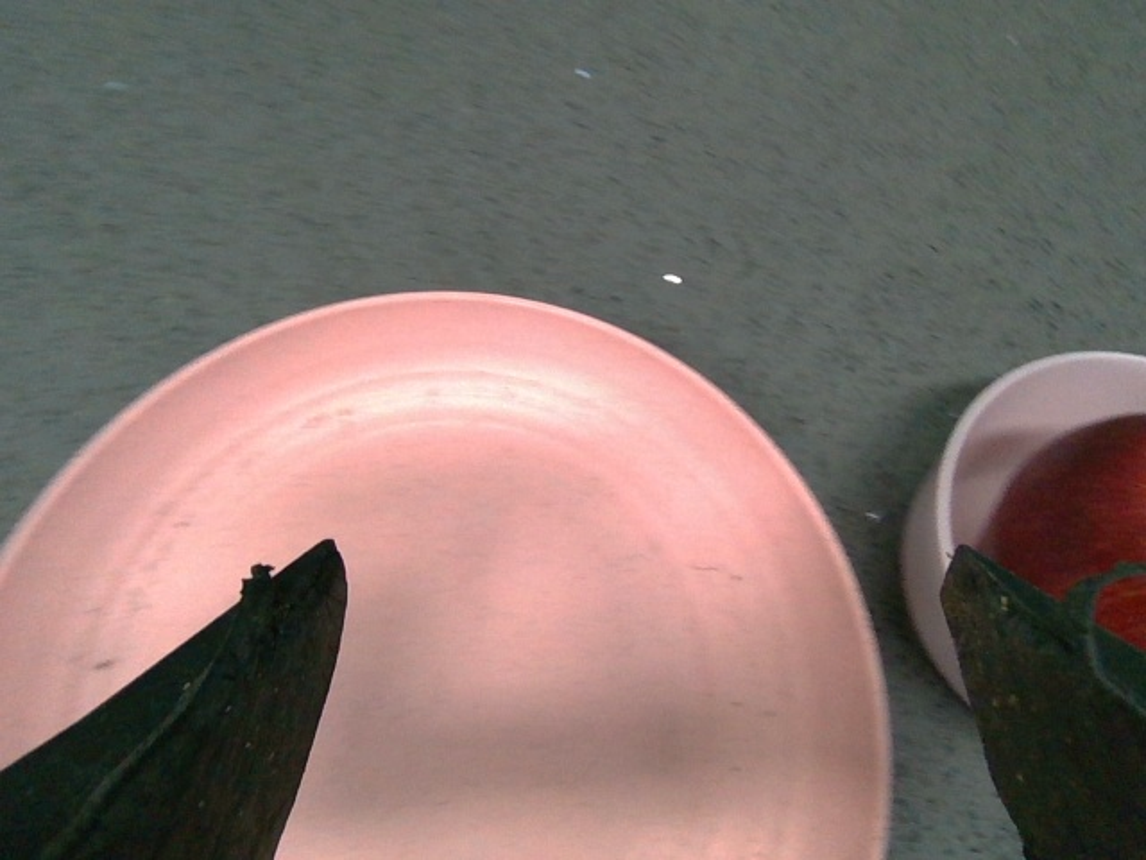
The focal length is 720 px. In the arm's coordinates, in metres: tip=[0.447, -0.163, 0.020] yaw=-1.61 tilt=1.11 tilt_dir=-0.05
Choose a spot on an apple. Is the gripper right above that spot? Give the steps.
Apple: pixel (1068, 520)
Going straight down, the gripper lands at: (588, 730)
Offset right in the picture ≈ 0.113 m
Offset up in the picture ≈ 0.039 m
Picture right, in the arm's axes = (cos(yaw), sin(yaw)) = (cos(-1.61), sin(-1.61)) = (-0.039, -0.999)
Picture up, in the arm's axes = (-sin(yaw), cos(yaw)) = (0.999, -0.039)
Move = offset right * picture right + offset up * picture up = 0.113 * (-0.039, -0.999) + 0.039 * (0.999, -0.039) = (0.035, -0.114) m
Goal = tip + move = (0.447, -0.163) + (0.035, -0.114) = (0.482, -0.277) m
Distance to move = sqrt(0.035^2 + (-0.114)^2) = 0.119 m
Lined up (within 0.02 m)? 0.119 >= 0.02, so no
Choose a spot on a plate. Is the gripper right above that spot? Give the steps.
Plate: pixel (611, 654)
Going straight down, the gripper lands at: (588, 730)
Offset right in the picture ≈ 0.006 m
Offset up in the picture ≈ 0.019 m
Picture right, in the arm's axes = (cos(yaw), sin(yaw)) = (cos(-1.61), sin(-1.61)) = (-0.039, -0.999)
Picture up, in the arm's axes = (-sin(yaw), cos(yaw)) = (0.999, -0.039)
Move = offset right * picture right + offset up * picture up = 0.006 * (-0.039, -0.999) + 0.019 * (0.999, -0.039) = (0.019, -0.007) m
Goal = tip + move = (0.447, -0.163) + (0.019, -0.007) = (0.466, -0.170) m
Distance to move = sqrt(0.019^2 + (-0.007)^2) = 0.02025 m
Lined up (within 0.02 m)? 0.02025 >= 0.02, so no
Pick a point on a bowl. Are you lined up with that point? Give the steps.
Bowl: pixel (1057, 395)
Going straight down, the gripper lands at: (588, 730)
Offset right in the picture ≈ 0.141 m
Offset up in the picture ≈ 0.092 m
Picture right, in the arm's axes = (cos(yaw), sin(yaw)) = (cos(-1.61), sin(-1.61)) = (-0.039, -0.999)
Picture up, in the arm's axes = (-sin(yaw), cos(yaw)) = (0.999, -0.039)
Move = offset right * picture right + offset up * picture up = 0.141 * (-0.039, -0.999) + 0.092 * (0.999, -0.039) = (0.086, -0.144) m
Goal = tip + move = (0.447, -0.163) + (0.086, -0.144) = (0.533, -0.307) m
Distance to move = sqrt(0.086^2 + (-0.144)^2) = 0.168 m
Lined up (within 0.02 m)? 0.168 >= 0.02, so no
